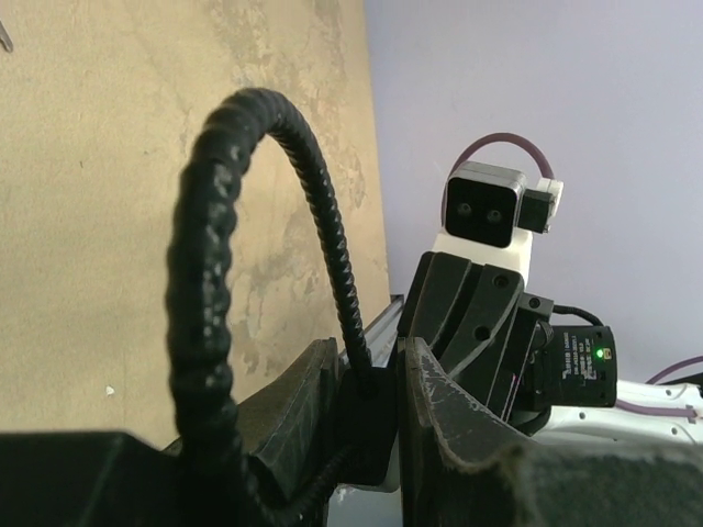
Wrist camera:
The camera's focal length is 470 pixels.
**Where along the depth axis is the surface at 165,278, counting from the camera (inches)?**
12.1

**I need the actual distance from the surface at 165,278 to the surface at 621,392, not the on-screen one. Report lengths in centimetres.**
38.2

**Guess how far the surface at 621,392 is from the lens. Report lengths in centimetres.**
39.6

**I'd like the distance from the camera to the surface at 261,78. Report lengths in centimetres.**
42.2

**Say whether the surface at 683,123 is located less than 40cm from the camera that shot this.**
no

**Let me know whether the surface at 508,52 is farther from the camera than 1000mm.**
no

